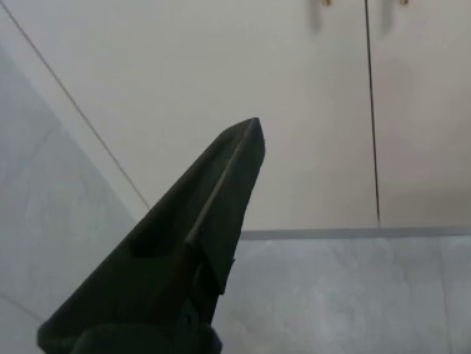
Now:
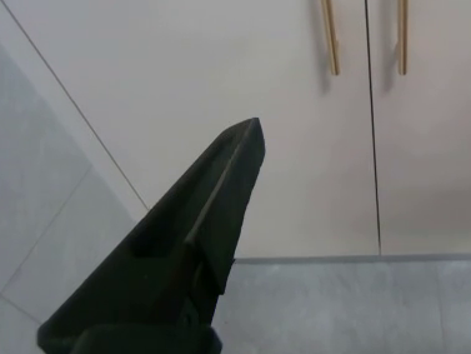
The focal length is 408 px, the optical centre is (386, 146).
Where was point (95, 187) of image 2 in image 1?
[64, 146]
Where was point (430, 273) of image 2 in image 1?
[432, 248]
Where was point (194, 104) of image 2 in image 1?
[168, 46]
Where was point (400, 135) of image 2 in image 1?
[400, 85]
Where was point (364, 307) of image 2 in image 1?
[362, 284]
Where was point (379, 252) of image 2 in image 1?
[378, 225]
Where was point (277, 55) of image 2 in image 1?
out of view
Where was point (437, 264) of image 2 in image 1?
[440, 239]
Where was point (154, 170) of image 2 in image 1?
[128, 128]
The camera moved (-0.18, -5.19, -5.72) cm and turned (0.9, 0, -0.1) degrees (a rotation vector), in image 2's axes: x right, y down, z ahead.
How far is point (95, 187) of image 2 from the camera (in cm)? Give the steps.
Same point in image 1: (64, 146)
Lens distortion: too large to triangulate
Depth by eye ~ 59.8 cm
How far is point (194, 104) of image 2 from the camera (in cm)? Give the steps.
Same point in image 1: (168, 46)
Lens distortion: small
Corrected for the turn = (168, 46) rotated by (-0.9, 0, 0.1) degrees = (169, 52)
Disparity in y = 52 - 104 = -52 px
Pixels from centre = 52 - 146 = -94 px
Depth = (focal length * move down - pixels from centre * move ahead) / disparity = (408 * (-5.19) - (-94) * (-5.72)) / (-52) = (-2117.52 - 537.68) / (-52) = -2655.2 / (-52) = 51.1 cm
